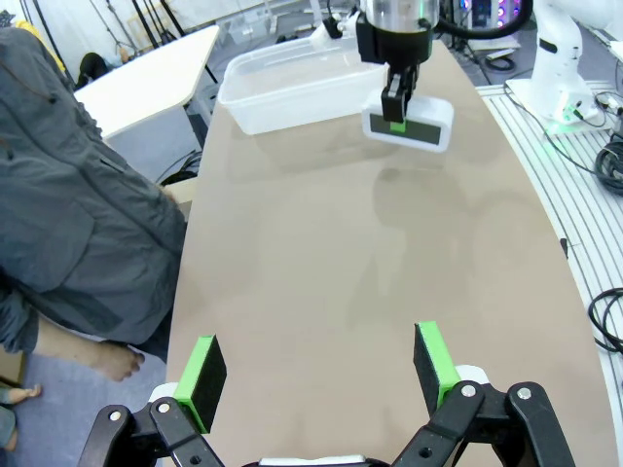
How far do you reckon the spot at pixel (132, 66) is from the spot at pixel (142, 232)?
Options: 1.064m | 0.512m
1.064m
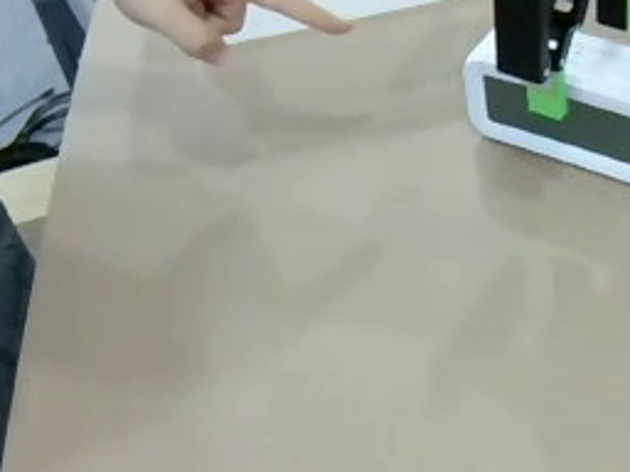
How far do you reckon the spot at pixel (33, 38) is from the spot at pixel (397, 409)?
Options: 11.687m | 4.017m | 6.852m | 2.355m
2.355m
